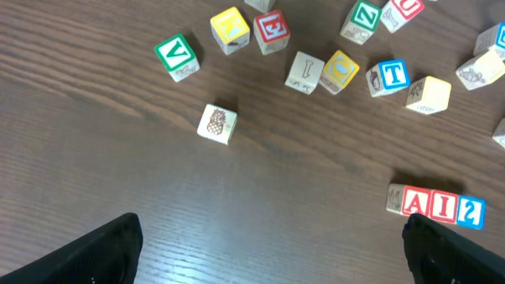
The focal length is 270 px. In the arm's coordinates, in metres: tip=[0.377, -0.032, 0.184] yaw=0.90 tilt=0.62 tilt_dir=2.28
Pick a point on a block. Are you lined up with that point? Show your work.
Block: at (174, 51)
Spot straight below the gripper: (244, 192)
Offset right in the image ≈ -0.072 m
Offset up in the image ≈ 0.134 m
Image right, in the arm's axes = (cos(yaw), sin(yaw)) = (cos(0.90), sin(0.90)) = (0.622, 0.783)
Image up, in the arm's axes = (-sin(yaw), cos(yaw)) = (-0.783, 0.622)
Move = offset right × image right + offset up × image up = -0.072 × (0.622, 0.783) + 0.134 × (-0.783, 0.622) = (-0.150, 0.027) m
Target = tip + move = (0.377, -0.032) + (-0.150, 0.027) = (0.227, -0.005) m
Length of the move = √((-0.150)² + 0.027²) = 0.152 m
Lined up (within 0.02 m)? 0.152 ≥ 0.02, so no
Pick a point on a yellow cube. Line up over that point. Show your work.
Yellow cube: at (340, 71)
Spot straight below the gripper: (244, 192)
Offset right in the image ≈ 0.093 m
Offset up in the image ≈ 0.124 m
Image right, in the arm's axes = (cos(yaw), sin(yaw)) = (cos(0.90), sin(0.90)) = (0.622, 0.783)
Image up, in the arm's axes = (-sin(yaw), cos(yaw)) = (-0.783, 0.622)
Move = offset right × image right + offset up × image up = 0.093 × (0.622, 0.783) + 0.124 × (-0.783, 0.622) = (-0.039, 0.150) m
Target = tip + move = (0.377, -0.032) + (-0.039, 0.150) = (0.338, 0.118) m
Length of the move = √((-0.039)² + 0.150²) = 0.155 m
Already lined up (within 0.02 m)? 0.155 ≥ 0.02, so no
